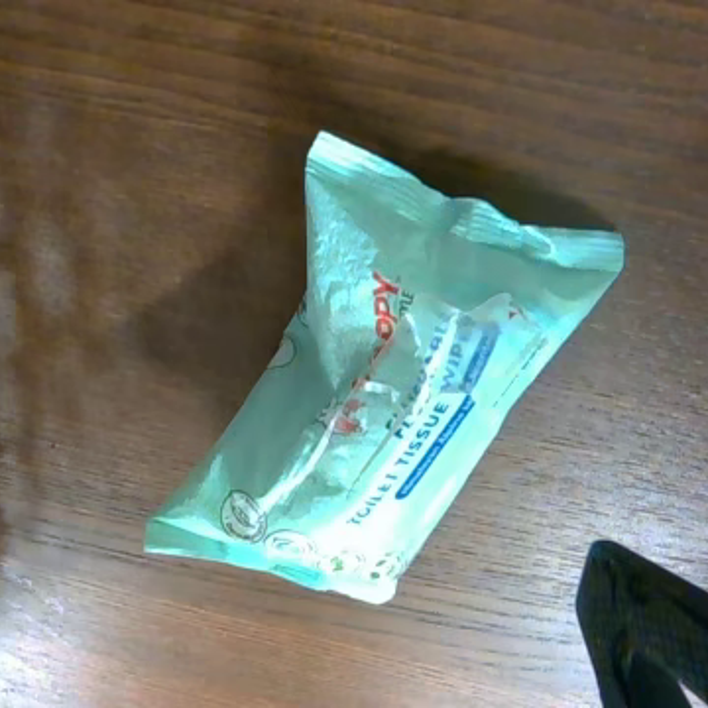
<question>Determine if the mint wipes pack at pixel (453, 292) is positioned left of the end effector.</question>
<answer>No</answer>
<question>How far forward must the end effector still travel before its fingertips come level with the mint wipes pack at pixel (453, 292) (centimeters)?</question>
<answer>About 6.6 centimeters</answer>
